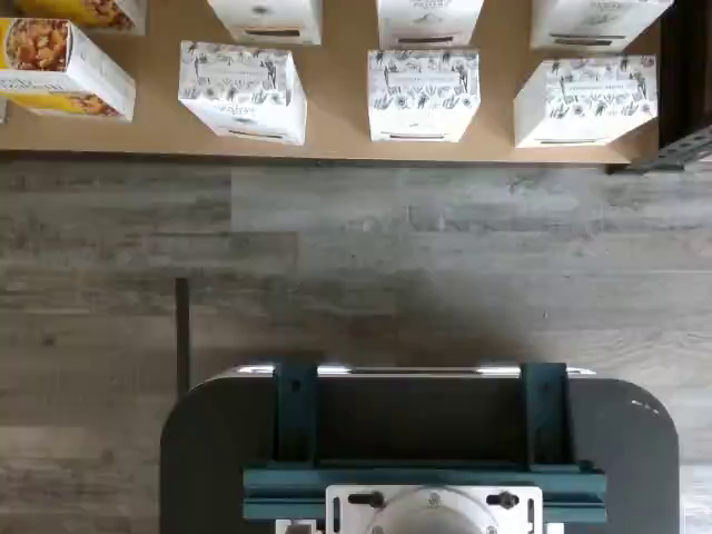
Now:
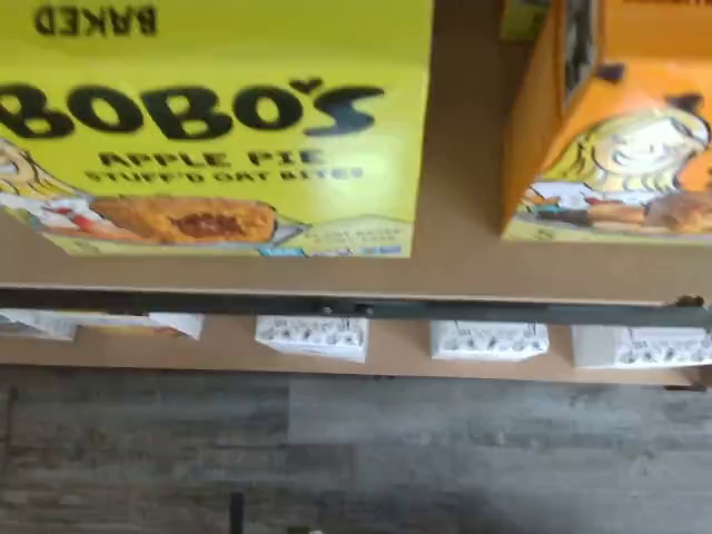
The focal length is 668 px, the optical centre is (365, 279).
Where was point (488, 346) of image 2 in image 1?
[419, 104]
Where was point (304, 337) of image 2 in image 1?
[229, 96]
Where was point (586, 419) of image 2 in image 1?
[526, 204]
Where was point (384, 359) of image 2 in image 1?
[323, 140]
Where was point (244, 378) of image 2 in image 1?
[184, 167]
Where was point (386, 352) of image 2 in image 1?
[326, 132]
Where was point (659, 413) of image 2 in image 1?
[598, 197]
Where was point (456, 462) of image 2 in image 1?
[397, 247]
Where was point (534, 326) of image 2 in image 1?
[466, 81]
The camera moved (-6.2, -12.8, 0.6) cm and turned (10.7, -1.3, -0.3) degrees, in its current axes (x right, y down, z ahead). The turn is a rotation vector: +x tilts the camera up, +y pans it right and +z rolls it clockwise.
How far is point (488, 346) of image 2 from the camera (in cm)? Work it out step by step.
Same point in image 1: (419, 104)
Lens distortion: small
Without the rotation = (419, 104) rotated by (-10.7, 1.3, 0.3) degrees = (433, 233)
Shift in y = 233 - 346 = -113 px
Pixels from centre = 233 - 279 = -46 px
Depth = (focal length * move down - pixels from centre * move ahead) / shift = (668 * (-12.8) - (-46) * 0.6) / (-113) = (-8550.4 - (-27.6)) / (-113) = -8522.8 / (-113) = 75.4 cm
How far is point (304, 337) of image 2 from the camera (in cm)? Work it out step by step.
Same point in image 1: (229, 96)
Lens distortion: small
Without the rotation = (229, 96) rotated by (-10.7, 1.3, 0.3) degrees = (249, 225)
Shift in y = 225 - 337 = -112 px
Pixels from centre = 225 - 279 = -54 px
Depth = (focal length * move down - pixels from centre * move ahead) / shift = (668 * (-12.8) - (-54) * 0.6) / (-112) = (-8550.4 - (-32.4)) / (-112) = -8518 / (-112) = 76.1 cm
